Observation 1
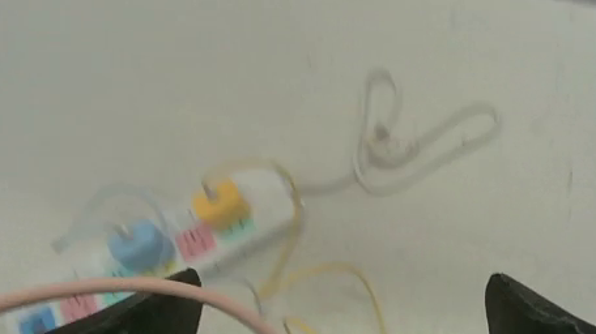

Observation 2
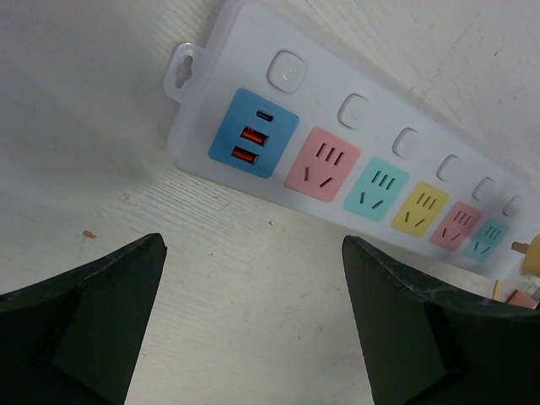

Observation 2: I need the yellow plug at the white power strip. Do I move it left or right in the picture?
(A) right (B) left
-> B
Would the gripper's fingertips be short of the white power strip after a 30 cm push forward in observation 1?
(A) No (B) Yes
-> A
